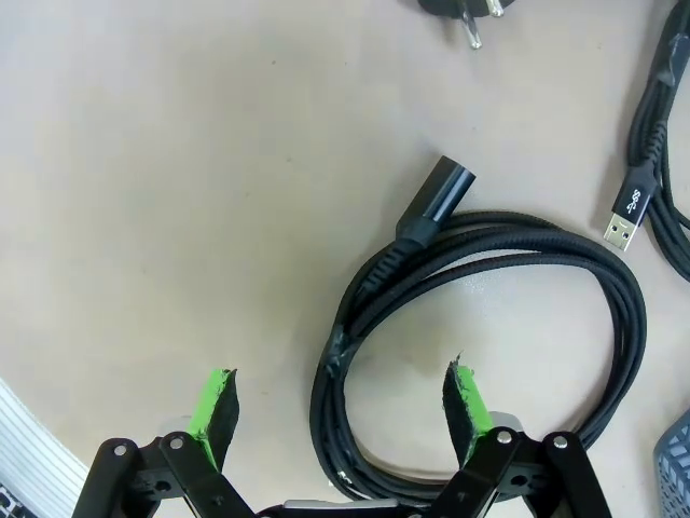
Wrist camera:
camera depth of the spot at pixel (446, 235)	143mm
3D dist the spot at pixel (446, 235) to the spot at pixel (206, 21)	124mm
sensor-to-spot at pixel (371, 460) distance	180mm
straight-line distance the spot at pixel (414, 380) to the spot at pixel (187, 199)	122mm
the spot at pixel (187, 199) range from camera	142mm
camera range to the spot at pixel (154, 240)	147mm
